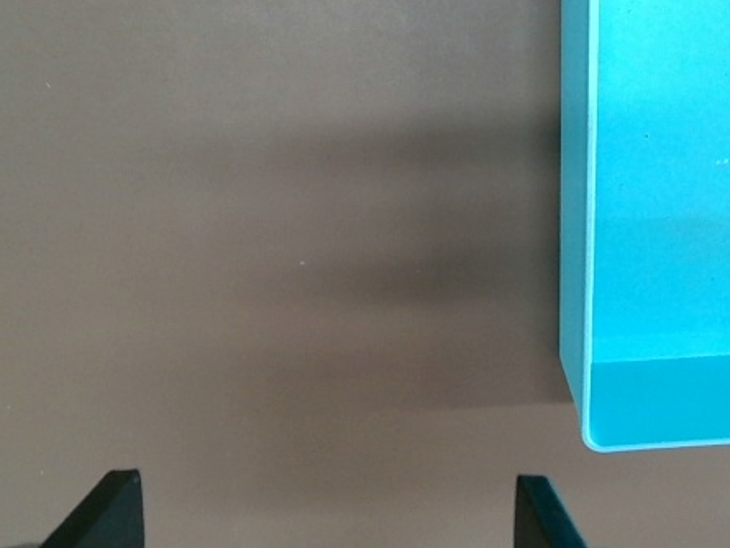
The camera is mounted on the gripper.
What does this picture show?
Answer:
A bright blue open container sits at the right edge of a plain brownish-grey surface, with two dark gripper fingertips showing at the bottom.
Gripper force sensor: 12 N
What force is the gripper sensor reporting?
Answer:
The gripper force sensor is reporting 12 N.
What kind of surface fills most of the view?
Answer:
It is a plain, smooth, brownish-grey surface, with soft shadows across it.
nearer the camera? the blue box seen at 578,192 or the table seen at 176,192
Answer:
the blue box
Tell me the distance from the camera to point 58,246. I need it in centimeters.
Answer:
about 47.4 centimeters
Work out whether point 691,348 or point 661,417 is the more distant one.
Answer:
point 691,348
I need the actual distance from point 661,417 to the table seen at 176,192, not the on-screen one. I need it in centimeters.
Answer:
about 36.7 centimeters
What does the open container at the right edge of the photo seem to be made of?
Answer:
Possibly plastic or coated card
